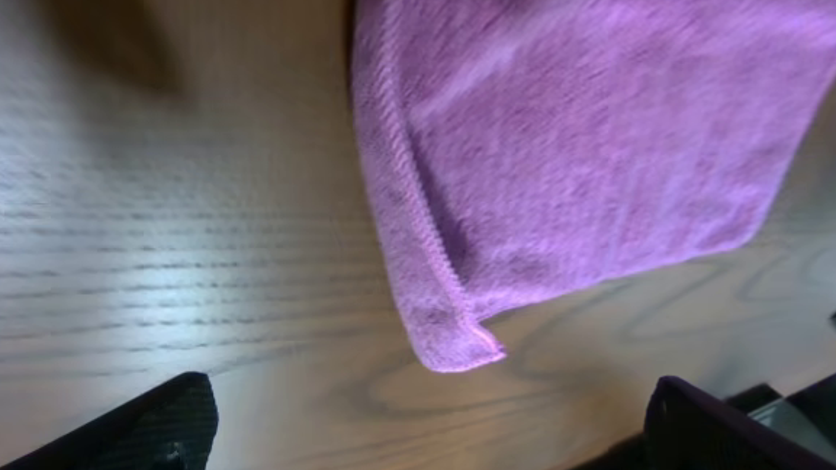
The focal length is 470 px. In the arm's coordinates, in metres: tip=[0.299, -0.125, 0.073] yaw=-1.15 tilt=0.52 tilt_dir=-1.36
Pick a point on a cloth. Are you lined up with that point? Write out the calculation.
Cloth: pixel (588, 100)
Where the gripper would land: (298, 210)
Gap right in the picture ≈ 0.123 m
Gap up in the picture ≈ 0.023 m
Picture right, in the arm's axes = (cos(yaw), sin(yaw)) = (cos(-1.15), sin(-1.15)) = (0.408, -0.913)
Picture up, in the arm's axes = (-sin(yaw), cos(yaw)) = (0.913, 0.408)
Move = gap right · picture right + gap up · picture up = 0.123 · (0.408, -0.913) + 0.023 · (0.913, 0.408) = (0.071, -0.103) m
New position = tip + move = (0.299, -0.125) + (0.071, -0.103) = (0.370, -0.228) m
Distance to move = √(0.071² + (-0.103)²) = 0.125 m
Lined up (within 0.02 m)? 0.125 ≥ 0.02, so no
